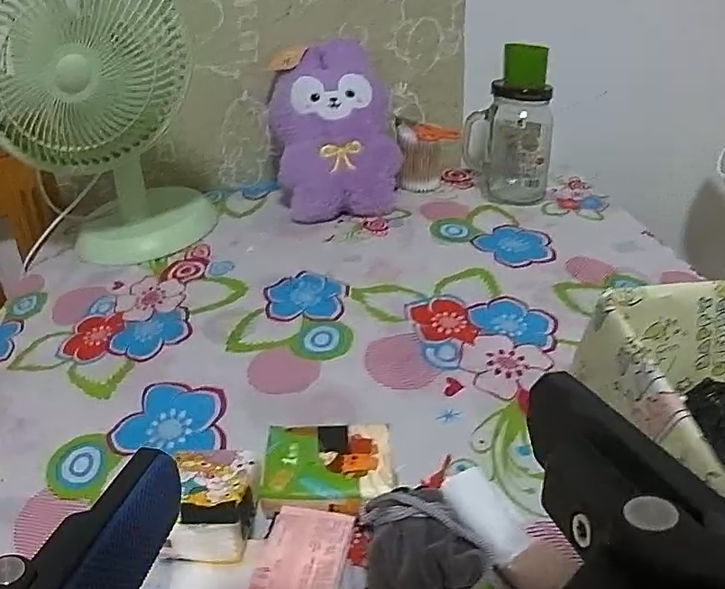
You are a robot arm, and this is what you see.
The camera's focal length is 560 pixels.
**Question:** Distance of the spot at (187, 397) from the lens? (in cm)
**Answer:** 37.7 centimeters.

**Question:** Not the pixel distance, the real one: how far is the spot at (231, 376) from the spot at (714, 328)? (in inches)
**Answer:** 13.2 inches.

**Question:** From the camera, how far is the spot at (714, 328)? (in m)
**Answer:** 0.301 meters.

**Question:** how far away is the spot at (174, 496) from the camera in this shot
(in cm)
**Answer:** 10.9 centimeters.

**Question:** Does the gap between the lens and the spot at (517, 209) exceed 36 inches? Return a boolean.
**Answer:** False

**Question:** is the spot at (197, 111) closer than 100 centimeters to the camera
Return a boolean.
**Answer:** True

